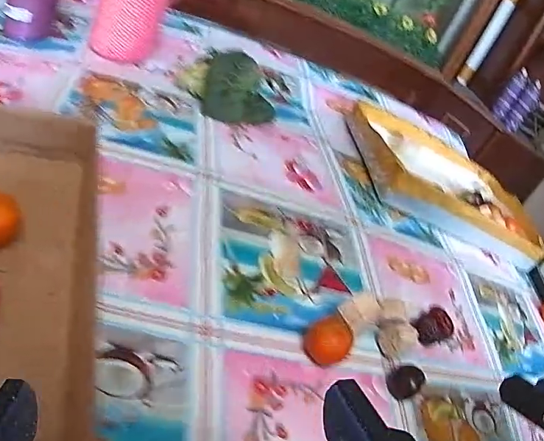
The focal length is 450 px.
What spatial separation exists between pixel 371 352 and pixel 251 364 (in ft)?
0.333

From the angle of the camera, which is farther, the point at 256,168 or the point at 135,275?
the point at 256,168

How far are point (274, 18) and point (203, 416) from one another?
127.7cm

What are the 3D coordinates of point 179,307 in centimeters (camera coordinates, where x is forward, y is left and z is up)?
(26.3, 5.5, -5.2)

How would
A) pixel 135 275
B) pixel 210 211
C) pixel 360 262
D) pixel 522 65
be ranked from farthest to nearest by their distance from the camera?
pixel 522 65 → pixel 360 262 → pixel 210 211 → pixel 135 275

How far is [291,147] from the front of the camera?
481mm

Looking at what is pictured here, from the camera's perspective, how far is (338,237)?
1.295ft

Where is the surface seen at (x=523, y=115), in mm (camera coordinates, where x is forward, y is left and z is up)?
(1471, -952, 402)

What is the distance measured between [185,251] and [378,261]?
18.3cm

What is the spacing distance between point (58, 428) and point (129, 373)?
0.166ft

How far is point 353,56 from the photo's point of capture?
54.76 inches

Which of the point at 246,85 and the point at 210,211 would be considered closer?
the point at 210,211

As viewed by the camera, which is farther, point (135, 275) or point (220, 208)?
point (220, 208)

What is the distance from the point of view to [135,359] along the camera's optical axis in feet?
0.736

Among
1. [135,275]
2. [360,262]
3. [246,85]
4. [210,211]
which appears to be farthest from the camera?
[246,85]

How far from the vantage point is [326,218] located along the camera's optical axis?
16.00 inches

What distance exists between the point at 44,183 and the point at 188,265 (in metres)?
0.115

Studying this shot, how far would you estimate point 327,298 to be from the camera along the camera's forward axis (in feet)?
1.091

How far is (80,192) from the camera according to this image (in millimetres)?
288

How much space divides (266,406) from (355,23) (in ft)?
4.585

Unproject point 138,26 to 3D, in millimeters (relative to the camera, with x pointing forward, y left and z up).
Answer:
(442, 134, 213)

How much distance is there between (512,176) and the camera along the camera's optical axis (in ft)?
5.336

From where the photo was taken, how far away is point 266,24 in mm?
1286
